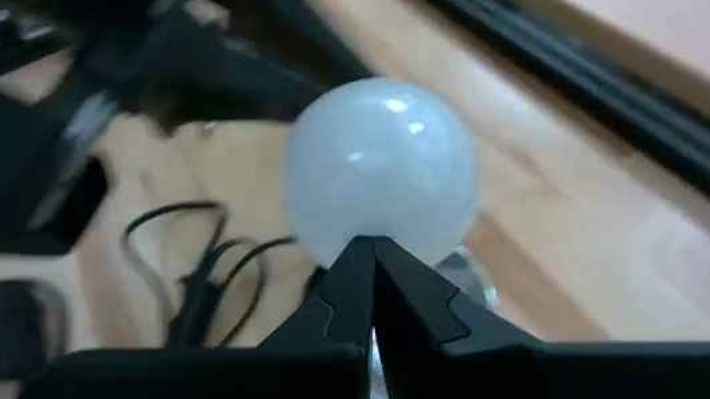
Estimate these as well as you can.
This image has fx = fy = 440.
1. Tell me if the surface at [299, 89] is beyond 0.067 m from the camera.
yep
